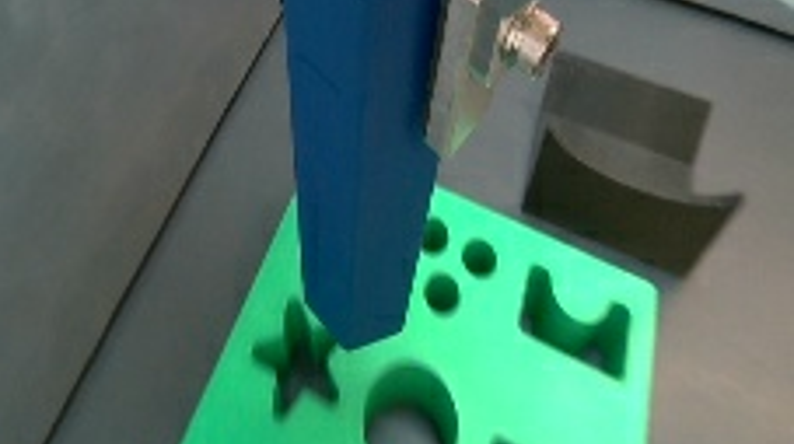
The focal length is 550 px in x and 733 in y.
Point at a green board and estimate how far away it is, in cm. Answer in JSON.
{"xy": [519, 372], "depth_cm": 31.4}
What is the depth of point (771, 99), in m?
0.467
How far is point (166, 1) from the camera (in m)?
0.430
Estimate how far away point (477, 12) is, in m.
0.115
